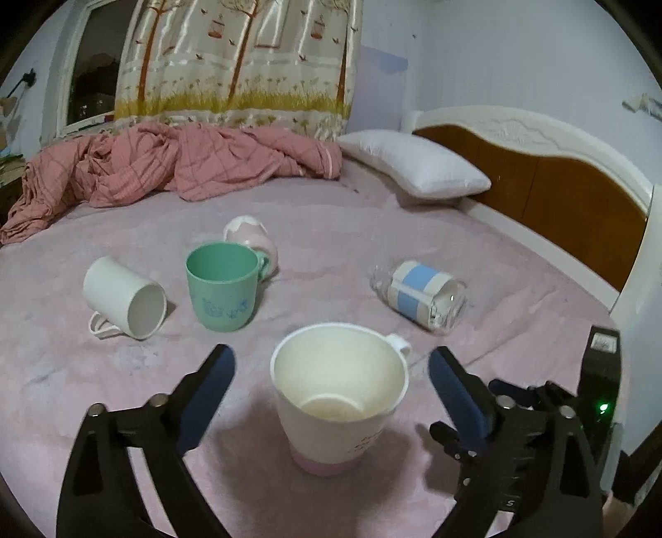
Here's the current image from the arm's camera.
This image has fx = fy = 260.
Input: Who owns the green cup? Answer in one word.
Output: Unknown
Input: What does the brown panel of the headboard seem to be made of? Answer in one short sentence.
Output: It seems to be made of wood.
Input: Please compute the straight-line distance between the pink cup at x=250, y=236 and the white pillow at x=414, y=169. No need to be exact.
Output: Roughly 610 millimetres.
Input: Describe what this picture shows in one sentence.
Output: A gripper's two open jaws are around a pale cup on a bed with a pink sheet, with other cups, a clear bottle, a white pillow and a bunched-up pink cover further back.
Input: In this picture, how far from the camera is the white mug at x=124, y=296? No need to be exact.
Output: Roughly 216 millimetres.
